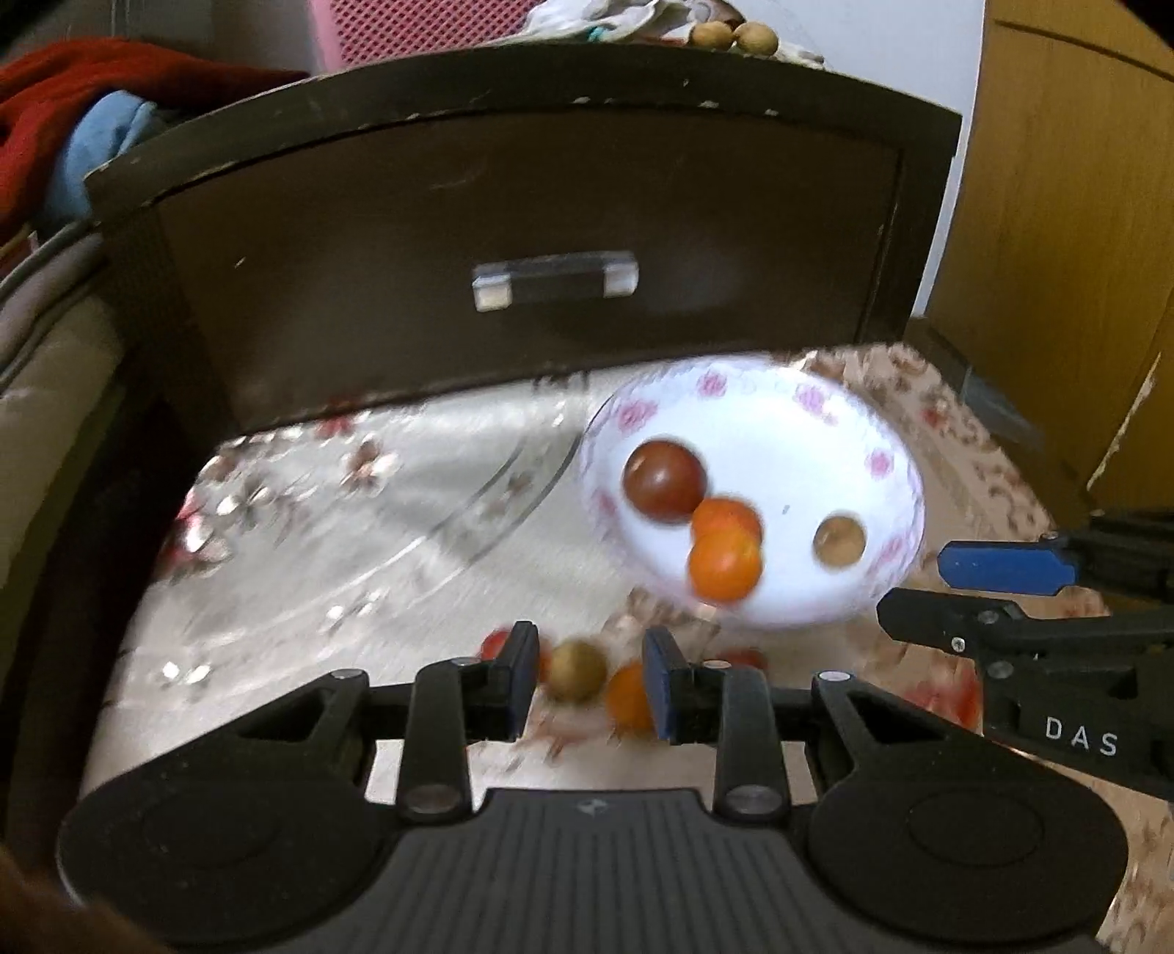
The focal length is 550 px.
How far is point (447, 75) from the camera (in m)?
0.192
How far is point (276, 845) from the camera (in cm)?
4.5
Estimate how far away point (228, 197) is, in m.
0.206
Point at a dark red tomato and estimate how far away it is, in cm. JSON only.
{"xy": [665, 481], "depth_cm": 24.9}
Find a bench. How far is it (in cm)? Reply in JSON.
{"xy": [353, 558], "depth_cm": 26.7}
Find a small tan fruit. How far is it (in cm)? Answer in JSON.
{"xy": [577, 670], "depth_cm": 21.3}
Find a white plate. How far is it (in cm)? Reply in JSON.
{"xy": [830, 434], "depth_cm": 29.8}
